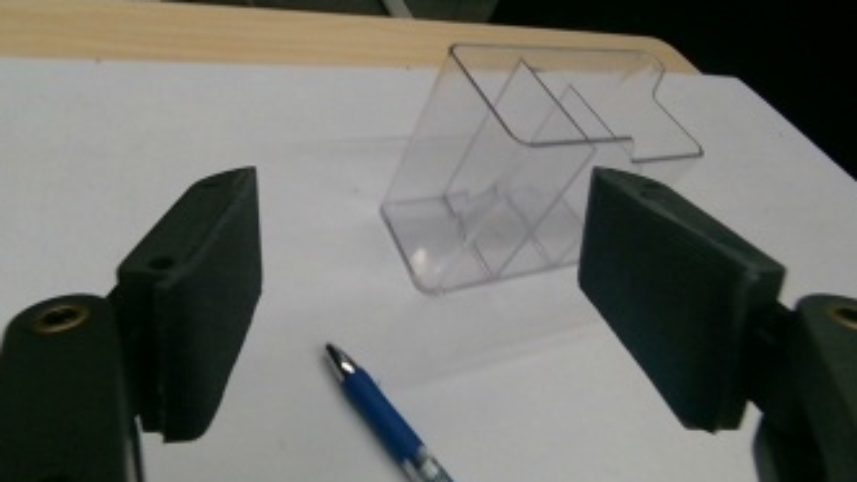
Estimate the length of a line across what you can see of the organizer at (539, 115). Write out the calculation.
Physical span ~ 14.2 cm
Edge pixels: (395, 179), (674, 121)
Span in the image = sqrt((674 - 395)**2 + (179 - 121)**2) = 285 px
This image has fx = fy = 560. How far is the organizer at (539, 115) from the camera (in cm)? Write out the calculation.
Depth = focal length * physical span / span in the image = 560 * 14.2 / 285 = 27.9 cm
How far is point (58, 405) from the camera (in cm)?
5.7
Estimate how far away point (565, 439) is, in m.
0.242
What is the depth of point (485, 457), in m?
0.226
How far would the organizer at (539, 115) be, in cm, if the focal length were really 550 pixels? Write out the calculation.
Depth = focal length * physical span / span in the image = 550 * 14.2 / 285 = 27.4 cm
